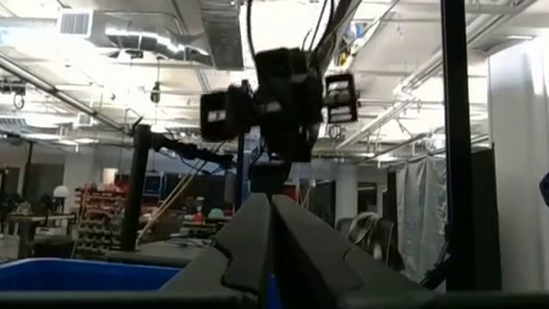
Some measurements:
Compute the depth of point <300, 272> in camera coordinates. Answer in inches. 3.1in from the camera.
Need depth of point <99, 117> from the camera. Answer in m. Roughly 4.985m.
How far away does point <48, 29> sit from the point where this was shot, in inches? 142.7in, roughly.
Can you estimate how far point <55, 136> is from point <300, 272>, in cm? About 546.3cm.
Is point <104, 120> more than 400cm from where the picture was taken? Yes.
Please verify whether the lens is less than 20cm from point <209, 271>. Yes.
